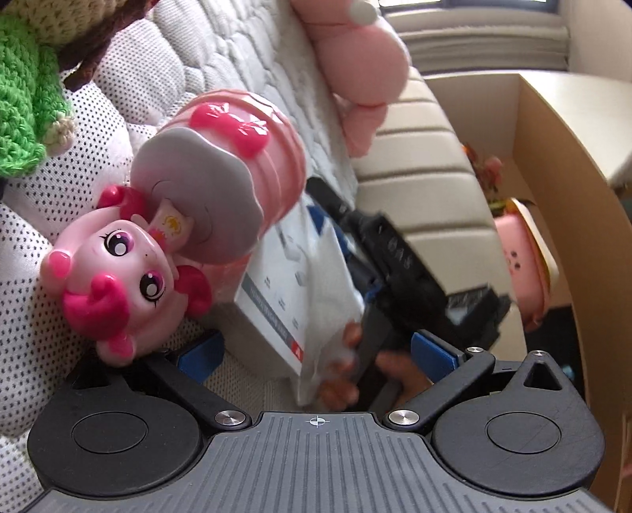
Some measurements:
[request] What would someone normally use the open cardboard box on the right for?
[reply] It is normally used for storing or carrying things.
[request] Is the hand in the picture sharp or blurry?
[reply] The hand looks somewhat blurry, as if it was moving.
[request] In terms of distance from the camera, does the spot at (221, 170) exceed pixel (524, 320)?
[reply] no
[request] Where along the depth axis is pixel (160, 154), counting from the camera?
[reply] about 8.2cm
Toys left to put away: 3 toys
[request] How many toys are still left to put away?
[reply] 3 toys
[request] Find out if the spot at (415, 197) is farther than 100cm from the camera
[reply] no
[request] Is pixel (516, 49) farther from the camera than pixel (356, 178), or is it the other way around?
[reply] pixel (516, 49)
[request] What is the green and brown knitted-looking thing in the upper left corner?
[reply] It looks like part of a crocheted stuffed toy or doll.
